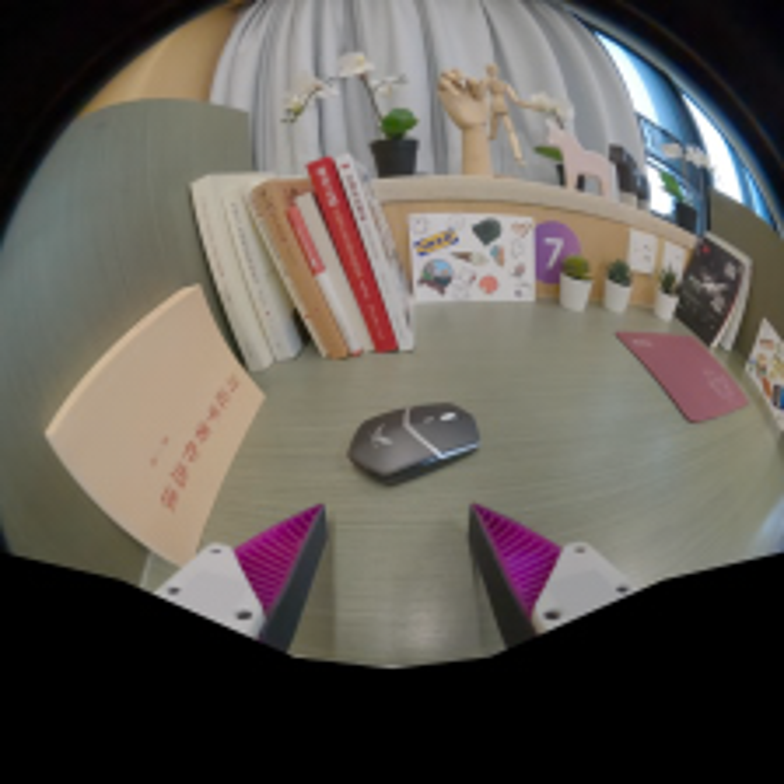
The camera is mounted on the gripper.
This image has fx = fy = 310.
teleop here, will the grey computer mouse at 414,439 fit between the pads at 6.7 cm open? yes
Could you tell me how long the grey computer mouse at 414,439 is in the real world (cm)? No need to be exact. 10
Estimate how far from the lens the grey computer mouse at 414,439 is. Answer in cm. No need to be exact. 23
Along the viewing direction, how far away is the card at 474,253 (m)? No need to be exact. 0.45
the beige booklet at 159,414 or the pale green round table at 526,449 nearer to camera beige booklet
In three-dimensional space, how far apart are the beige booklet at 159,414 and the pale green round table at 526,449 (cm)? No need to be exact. 30
